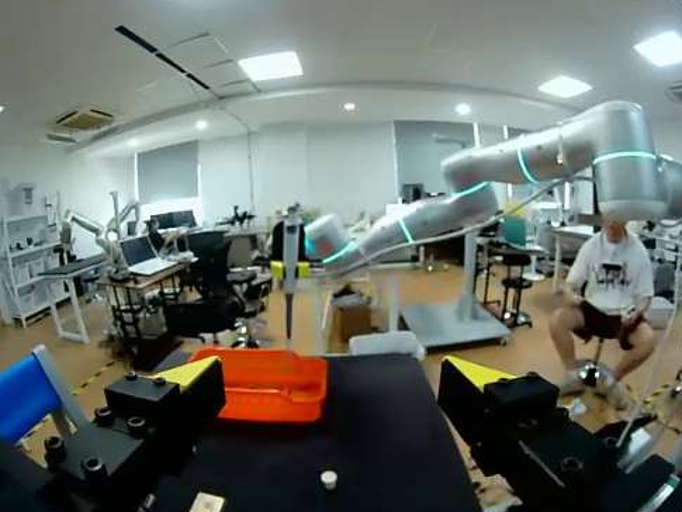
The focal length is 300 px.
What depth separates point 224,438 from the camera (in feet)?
1.451

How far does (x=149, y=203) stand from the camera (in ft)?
16.602

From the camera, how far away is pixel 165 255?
2204 millimetres

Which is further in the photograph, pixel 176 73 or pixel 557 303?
pixel 557 303

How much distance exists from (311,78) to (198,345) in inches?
124.44

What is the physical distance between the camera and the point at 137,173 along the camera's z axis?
16.286ft

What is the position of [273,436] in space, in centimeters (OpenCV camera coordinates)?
(-11.9, 32.8, 46.0)

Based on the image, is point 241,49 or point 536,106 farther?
point 536,106

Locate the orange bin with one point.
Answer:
[266, 384]

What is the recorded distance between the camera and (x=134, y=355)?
1.911 metres

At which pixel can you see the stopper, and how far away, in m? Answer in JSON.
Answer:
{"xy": [329, 477], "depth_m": 0.346}

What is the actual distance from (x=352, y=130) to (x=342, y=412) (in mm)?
5120

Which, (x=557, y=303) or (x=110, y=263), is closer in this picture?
(x=110, y=263)

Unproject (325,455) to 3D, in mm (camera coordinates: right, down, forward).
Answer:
(-23, 333, 418)

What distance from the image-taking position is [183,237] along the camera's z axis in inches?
181.88

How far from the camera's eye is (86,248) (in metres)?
3.766

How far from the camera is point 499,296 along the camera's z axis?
9.963ft

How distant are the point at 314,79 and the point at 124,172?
4599 mm

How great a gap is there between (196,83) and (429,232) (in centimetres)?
332.0
